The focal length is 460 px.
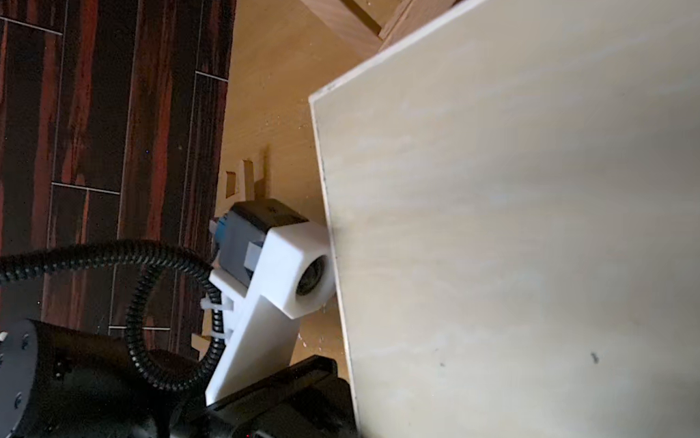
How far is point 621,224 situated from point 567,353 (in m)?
0.034

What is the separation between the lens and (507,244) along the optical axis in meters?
0.142

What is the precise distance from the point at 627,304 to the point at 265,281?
0.379 feet

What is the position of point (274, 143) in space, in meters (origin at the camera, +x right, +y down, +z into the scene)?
(-0.096, -0.085, 0.567)

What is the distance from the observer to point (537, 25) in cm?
13.4

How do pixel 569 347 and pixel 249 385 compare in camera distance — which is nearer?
pixel 569 347

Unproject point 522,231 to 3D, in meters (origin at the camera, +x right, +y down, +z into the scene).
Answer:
(0.046, 0.004, 0.139)

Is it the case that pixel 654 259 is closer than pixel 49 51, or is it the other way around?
pixel 654 259

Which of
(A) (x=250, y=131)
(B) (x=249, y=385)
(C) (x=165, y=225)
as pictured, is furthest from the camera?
(C) (x=165, y=225)

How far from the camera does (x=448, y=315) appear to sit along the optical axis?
15.4 centimetres

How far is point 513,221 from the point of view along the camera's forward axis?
14.1 centimetres

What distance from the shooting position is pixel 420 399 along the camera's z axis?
16.2cm

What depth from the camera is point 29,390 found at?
0.570ft

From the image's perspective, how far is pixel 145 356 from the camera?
0.215 metres

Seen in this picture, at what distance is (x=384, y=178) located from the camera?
0.554 feet

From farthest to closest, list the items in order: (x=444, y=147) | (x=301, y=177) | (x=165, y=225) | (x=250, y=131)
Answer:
(x=165, y=225)
(x=250, y=131)
(x=301, y=177)
(x=444, y=147)

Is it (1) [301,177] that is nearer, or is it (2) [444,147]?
(2) [444,147]

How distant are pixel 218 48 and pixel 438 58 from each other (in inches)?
30.65

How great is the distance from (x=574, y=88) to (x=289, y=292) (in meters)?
0.108

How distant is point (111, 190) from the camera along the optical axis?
2.446ft

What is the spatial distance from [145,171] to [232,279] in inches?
26.42

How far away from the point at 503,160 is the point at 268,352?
0.397 feet

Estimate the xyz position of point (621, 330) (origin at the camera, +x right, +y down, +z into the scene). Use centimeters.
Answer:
(6.4, 2.6, 12.5)
